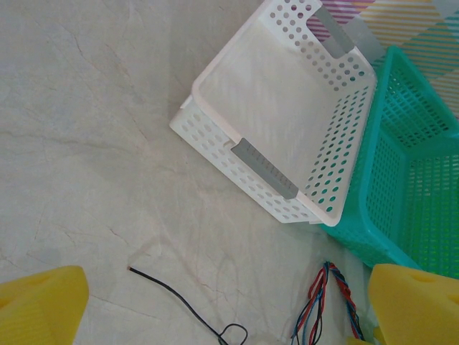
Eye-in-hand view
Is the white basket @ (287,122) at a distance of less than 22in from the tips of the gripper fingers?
Yep.
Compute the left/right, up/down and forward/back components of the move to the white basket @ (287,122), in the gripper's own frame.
Right: 3.6in; down: 1.7in; forward: 13.5in.
